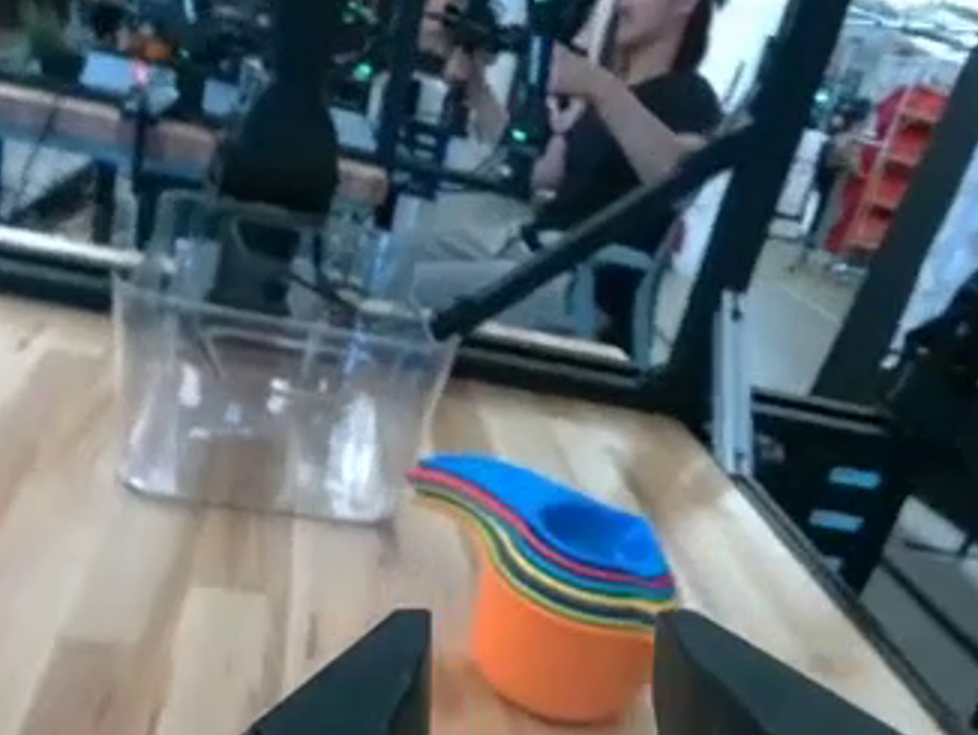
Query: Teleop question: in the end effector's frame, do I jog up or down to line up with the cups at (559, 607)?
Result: Down.
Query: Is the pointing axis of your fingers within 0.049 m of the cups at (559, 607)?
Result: No.
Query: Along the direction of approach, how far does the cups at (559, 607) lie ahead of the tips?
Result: Around 24.4 cm.
